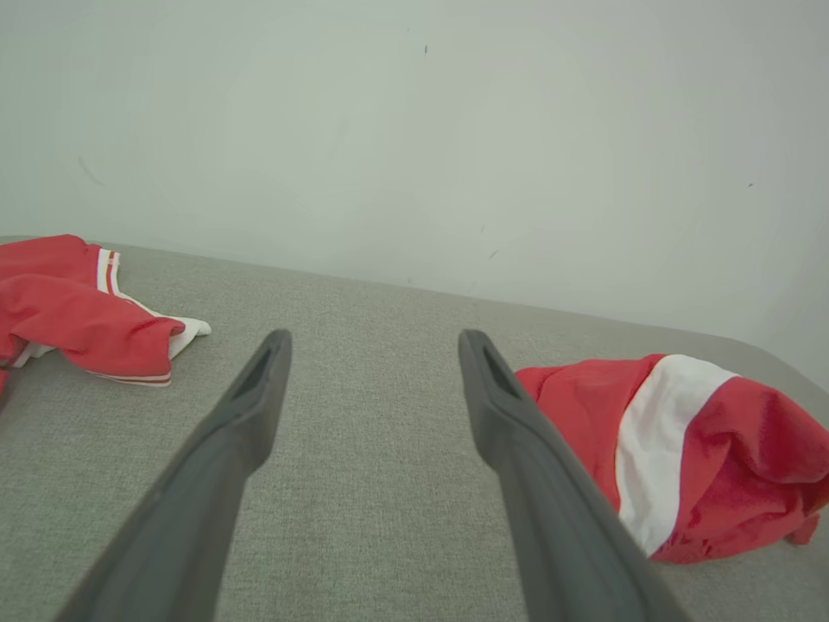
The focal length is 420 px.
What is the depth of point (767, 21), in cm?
51.9
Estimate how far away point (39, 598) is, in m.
0.161
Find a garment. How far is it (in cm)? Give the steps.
Location: (718, 467)
Endpoints: (681, 355), (699, 561)
Size in the image = √((699 - 681)² + (561 - 355)²) = 207 px
Actual size ≈ 11.3 cm
Distance = focal length · actual size / size in the image = 420 · 11.3 / 207 = 22.9 cm
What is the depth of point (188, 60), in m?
0.479
